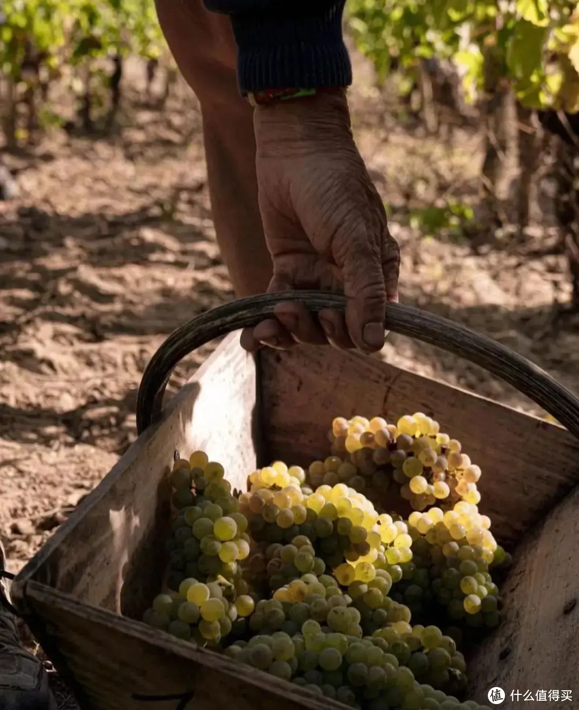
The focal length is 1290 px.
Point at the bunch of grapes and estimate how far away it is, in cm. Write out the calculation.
Position in the image: (203, 556)
Edge pixels: (200, 642), (206, 455)
Size in the image = √((206 − 200)² + (642 − 455)²) = 187 px
Actual size ≈ 13.1 cm
Distance from the camera = focal length × actual size / size in the image = 1290 × 13.1 / 187 = 90.4 cm
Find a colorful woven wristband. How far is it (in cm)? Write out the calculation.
Position in the image: (284, 94)
Edge pixels: (246, 98), (342, 89)
Size in the image = √((342 − 246)² + (98 − 89)²) = 96 px
Actual size ≈ 7.0 cm
Distance from the camera = focal length × actual size / size in the image = 1290 × 7.0 / 96 = 94.1 cm
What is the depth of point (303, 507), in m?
0.96
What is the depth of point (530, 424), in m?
1.04
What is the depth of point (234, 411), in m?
1.07
